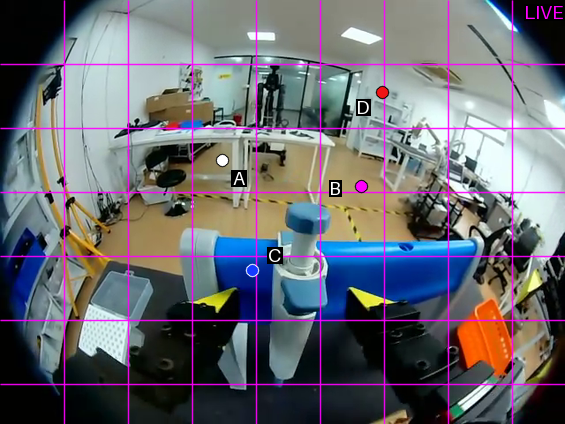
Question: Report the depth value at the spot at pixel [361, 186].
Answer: 2.65 meters or so.

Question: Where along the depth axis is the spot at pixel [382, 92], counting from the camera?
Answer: The spot at pixel [382, 92] sits about 3.20 meters away.

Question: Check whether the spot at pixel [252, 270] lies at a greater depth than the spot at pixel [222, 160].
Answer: No.

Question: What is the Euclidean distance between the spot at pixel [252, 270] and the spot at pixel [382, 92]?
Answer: 4.81 meters or so.

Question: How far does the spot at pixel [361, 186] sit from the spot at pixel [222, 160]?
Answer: Best guess: 2.21 meters.

